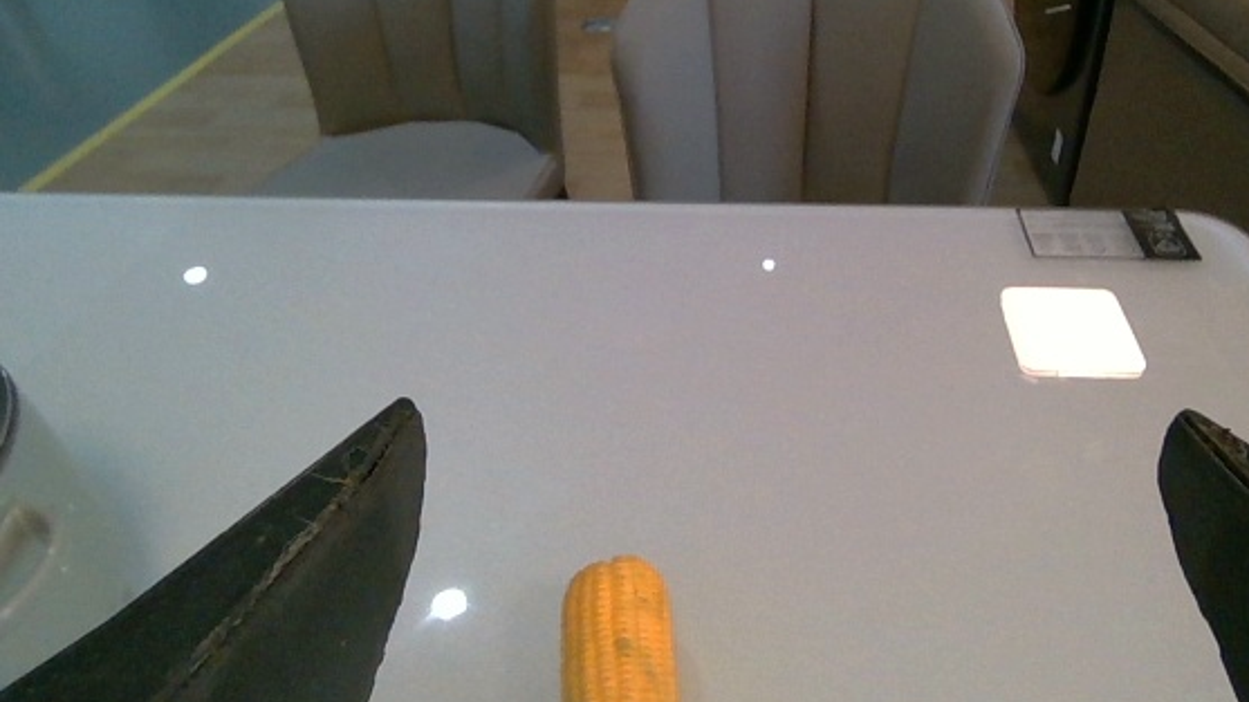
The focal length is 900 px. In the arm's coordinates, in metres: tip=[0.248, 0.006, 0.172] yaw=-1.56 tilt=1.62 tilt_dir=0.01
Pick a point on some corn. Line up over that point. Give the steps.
Corn: at (620, 669)
Where the gripper would land: below the picture
Error right in the picture: about -0.060 m
Error up in the picture: about 0.174 m
Picture right, in the arm's axes = (cos(yaw), sin(yaw)) = (cos(-1.56), sin(-1.56)) = (0.011, -1.000)
Picture up, in the arm's axes = (-sin(yaw), cos(yaw)) = (1.000, 0.011)
Move = error right * picture right + error up * picture up = -0.060 * (0.011, -1.000) + 0.174 * (1.000, 0.011) = (0.173, 0.062) m
Target = tip + move = (0.248, 0.006) + (0.173, 0.062) = (0.421, 0.068) m
Distance to move = sqrt(0.173^2 + 0.062^2) = 0.184 m
Already lined up (within 0.02 m)? 0.184 >= 0.02, so no
